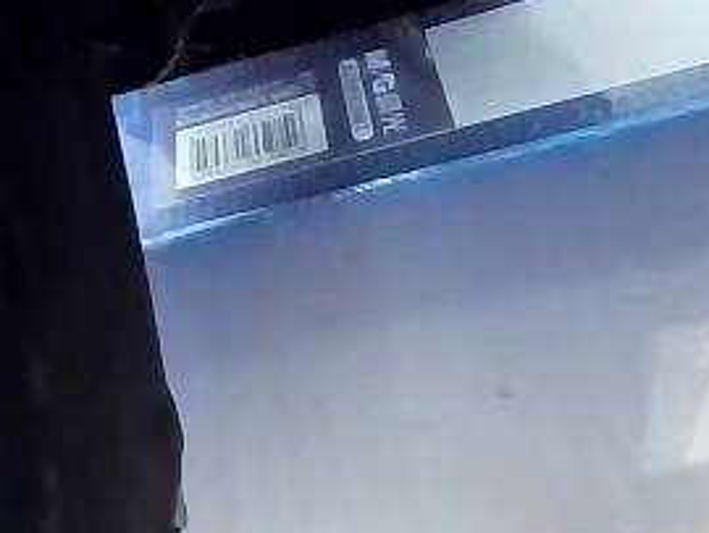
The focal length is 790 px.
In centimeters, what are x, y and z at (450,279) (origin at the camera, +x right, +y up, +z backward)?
(1.7, -0.2, -15.1)

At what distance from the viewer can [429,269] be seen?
5.81 inches

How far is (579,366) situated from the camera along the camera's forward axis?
0.180m

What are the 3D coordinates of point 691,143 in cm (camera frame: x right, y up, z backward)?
(5.1, 2.0, -13.2)

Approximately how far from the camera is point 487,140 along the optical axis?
12.7 centimetres

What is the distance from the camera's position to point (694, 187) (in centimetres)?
14.2

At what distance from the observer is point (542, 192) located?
0.136 m

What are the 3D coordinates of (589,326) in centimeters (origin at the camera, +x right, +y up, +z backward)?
(4.5, -1.1, -16.9)

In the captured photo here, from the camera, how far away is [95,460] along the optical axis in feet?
0.207

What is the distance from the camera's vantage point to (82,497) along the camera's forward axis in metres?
0.061

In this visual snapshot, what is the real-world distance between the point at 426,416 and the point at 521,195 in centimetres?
6.9

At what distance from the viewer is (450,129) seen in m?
0.129

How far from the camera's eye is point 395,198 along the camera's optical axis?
13.1 centimetres

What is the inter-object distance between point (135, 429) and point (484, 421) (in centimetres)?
13.0
